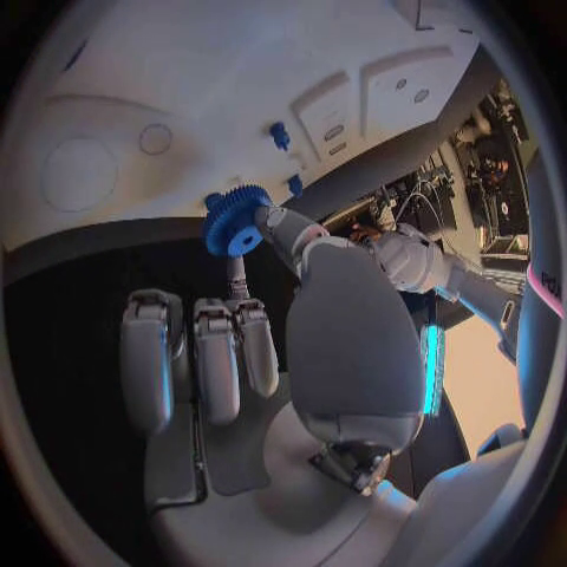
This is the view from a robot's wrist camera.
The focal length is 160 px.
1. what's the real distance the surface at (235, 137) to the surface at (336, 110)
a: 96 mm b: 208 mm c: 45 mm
a
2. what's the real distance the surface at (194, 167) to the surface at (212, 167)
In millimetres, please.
19 mm
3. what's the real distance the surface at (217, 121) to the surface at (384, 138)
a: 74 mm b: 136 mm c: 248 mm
c
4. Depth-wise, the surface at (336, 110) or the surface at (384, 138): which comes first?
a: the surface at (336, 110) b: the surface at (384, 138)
a
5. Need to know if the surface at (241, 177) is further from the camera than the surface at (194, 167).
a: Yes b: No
a
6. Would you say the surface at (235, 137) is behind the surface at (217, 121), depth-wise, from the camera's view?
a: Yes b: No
a
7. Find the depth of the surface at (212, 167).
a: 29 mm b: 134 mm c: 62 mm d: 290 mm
b
